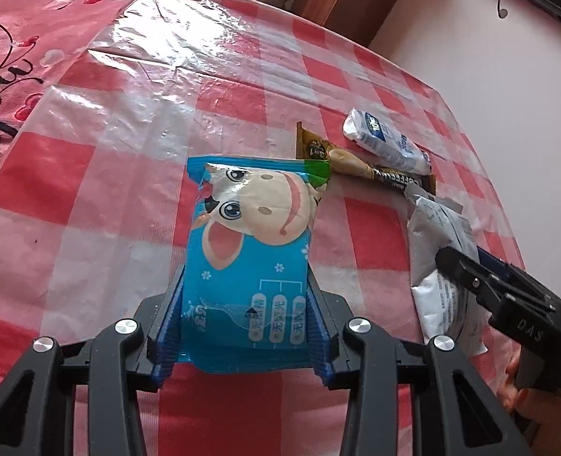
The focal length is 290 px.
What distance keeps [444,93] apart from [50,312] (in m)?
1.23

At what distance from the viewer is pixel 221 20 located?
0.29 metres

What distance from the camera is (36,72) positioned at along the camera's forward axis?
0.26 metres

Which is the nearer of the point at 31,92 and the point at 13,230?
the point at 13,230

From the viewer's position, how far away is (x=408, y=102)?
1.277 ft

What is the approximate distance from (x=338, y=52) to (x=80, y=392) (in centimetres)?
47.8

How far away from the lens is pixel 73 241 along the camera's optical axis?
114mm

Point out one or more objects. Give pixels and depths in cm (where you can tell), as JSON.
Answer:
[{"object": "pink bedspread", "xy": [10, 6]}, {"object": "blue cartoon-cow snack packet", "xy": [252, 267], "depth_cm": 10.5}, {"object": "red-checked tablecloth", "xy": [105, 219], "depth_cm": 12.7}]

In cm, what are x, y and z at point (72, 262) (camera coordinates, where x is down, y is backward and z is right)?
(1.9, -11.0, -9.6)

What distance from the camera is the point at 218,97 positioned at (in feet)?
0.69

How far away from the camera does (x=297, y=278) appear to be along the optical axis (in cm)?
10.6

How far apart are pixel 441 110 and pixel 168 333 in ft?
1.83

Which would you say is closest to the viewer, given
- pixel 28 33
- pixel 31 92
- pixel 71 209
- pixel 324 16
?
pixel 71 209

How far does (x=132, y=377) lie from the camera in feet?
0.20

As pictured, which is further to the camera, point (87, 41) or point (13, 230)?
point (87, 41)

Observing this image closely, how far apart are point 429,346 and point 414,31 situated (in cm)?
147.8

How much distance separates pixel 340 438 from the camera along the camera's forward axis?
12.3cm

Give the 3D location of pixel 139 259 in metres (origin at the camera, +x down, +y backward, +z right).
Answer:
(0.016, -0.127, -0.067)
